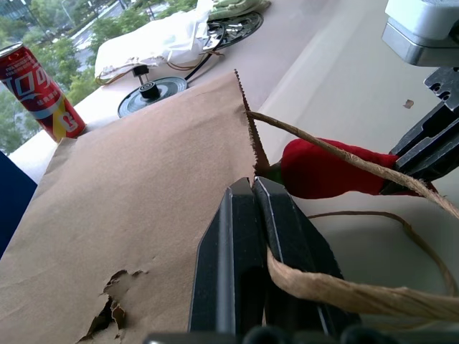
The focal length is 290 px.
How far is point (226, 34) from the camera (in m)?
0.54
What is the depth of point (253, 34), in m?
0.51
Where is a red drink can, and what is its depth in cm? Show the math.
Position in the image: (23, 74)
Edges: (23, 105), (53, 81)
Size in the image = √((53 - 23)² + (105 - 81)²) = 38 px
Real size ≈ 5.7 cm
Depth = focal length · real size / size in the image = 290 · 5.7 / 38 = 43.5 cm
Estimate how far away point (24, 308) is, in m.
0.12
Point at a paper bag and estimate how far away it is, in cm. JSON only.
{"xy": [122, 209], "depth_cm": 14.7}
